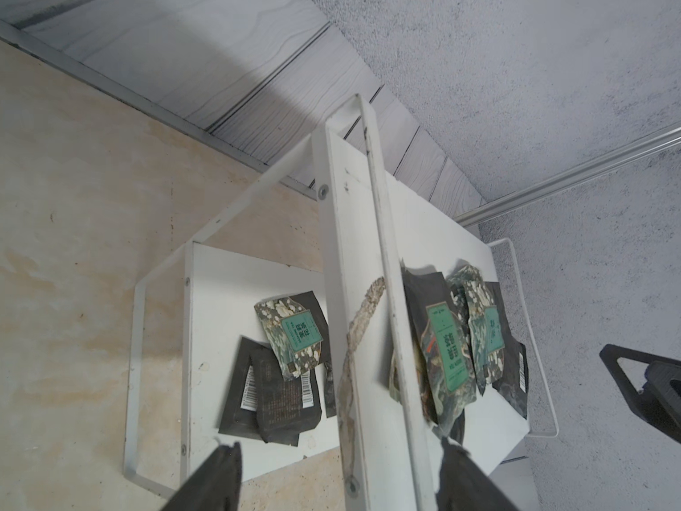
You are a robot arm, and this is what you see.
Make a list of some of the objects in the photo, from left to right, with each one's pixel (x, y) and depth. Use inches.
black packet: [238, 418]; 10.2 in
black packet: [285, 408]; 11.4 in
green patterned packet: [294, 336]; 12.4 in
black packet: [308, 300]; 13.9 in
green patterned packet: [433, 313]; 7.2 in
green patterned packet: [475, 301]; 9.4 in
black packet: [513, 385]; 11.2 in

